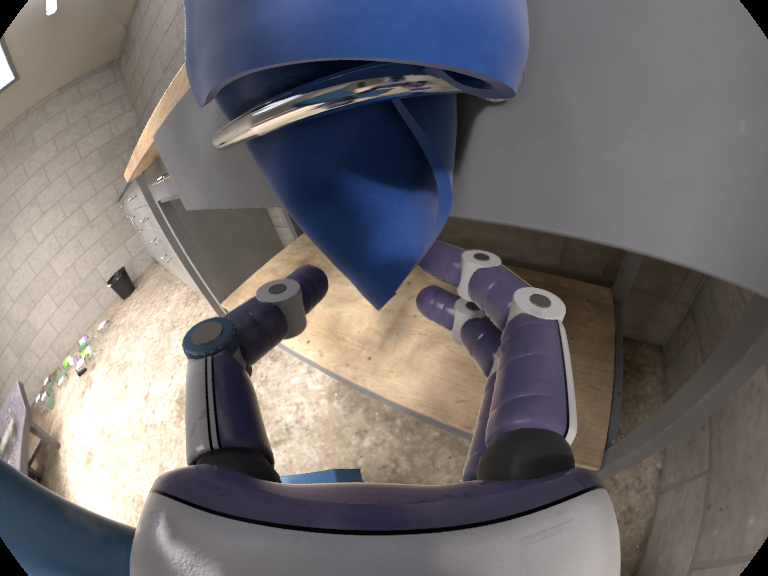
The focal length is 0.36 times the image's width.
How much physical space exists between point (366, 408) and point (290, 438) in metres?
0.28

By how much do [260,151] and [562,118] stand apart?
0.11m

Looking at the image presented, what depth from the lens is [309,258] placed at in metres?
1.11

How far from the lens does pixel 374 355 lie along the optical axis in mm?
674

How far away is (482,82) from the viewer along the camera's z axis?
0.136 ft

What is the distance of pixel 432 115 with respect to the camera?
0.215 ft

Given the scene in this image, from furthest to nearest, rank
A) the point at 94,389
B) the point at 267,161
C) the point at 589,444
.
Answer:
the point at 94,389 → the point at 589,444 → the point at 267,161

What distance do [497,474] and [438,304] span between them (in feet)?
0.29

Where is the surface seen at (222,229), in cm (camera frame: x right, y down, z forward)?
(-84.5, -30.6, 125.1)

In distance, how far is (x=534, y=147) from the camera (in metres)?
0.07

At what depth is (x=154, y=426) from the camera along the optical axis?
847 mm

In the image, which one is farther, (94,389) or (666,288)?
(94,389)

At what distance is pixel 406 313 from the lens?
0.76 metres

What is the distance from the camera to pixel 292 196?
0.344 feet

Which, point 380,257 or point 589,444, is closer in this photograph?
point 380,257

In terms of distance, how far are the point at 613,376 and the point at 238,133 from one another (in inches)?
29.04

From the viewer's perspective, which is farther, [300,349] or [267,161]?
[300,349]

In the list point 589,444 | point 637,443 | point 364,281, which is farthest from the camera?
point 589,444

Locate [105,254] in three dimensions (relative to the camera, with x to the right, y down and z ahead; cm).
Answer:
(-307.1, -36.9, 191.2)

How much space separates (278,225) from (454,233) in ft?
3.46

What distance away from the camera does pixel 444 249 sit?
112mm

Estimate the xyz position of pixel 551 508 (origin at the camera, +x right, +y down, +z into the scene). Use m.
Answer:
(0.021, 0.028, 0.022)

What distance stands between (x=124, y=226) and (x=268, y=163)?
3.52 meters
